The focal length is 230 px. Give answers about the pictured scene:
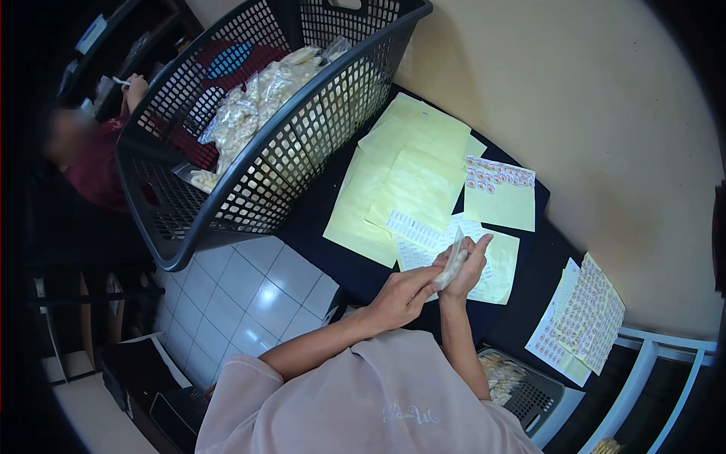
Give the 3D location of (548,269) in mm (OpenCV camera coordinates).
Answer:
(499, 88, 533)

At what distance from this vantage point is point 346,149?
0.511m

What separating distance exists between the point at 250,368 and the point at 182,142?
1.748ft

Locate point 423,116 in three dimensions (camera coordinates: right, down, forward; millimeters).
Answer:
(123, -315, 532)

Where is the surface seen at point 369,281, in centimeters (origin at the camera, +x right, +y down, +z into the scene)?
(-1.4, 9.4, 50.7)

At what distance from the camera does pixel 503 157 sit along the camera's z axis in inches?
20.20

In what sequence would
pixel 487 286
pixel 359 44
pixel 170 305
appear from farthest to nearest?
pixel 170 305 → pixel 487 286 → pixel 359 44

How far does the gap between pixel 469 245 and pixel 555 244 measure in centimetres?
44.0

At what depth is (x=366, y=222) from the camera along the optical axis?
1.632 feet

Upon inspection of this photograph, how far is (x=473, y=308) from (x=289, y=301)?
1.226 meters

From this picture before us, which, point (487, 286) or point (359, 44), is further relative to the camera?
point (487, 286)

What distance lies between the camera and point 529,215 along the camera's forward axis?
0.500 m

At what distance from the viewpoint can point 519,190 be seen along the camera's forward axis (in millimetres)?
506

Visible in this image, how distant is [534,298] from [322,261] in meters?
0.566

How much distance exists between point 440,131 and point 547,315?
24.59 inches

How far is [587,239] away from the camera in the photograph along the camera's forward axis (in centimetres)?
55.0

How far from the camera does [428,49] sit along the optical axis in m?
0.361

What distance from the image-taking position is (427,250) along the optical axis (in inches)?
19.51

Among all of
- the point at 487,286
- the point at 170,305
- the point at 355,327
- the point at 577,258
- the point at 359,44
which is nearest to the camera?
the point at 359,44

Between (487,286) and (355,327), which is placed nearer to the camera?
(355,327)

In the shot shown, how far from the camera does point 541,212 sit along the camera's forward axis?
1.666 ft

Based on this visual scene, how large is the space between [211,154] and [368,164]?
44.5cm

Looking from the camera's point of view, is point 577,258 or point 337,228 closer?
point 337,228
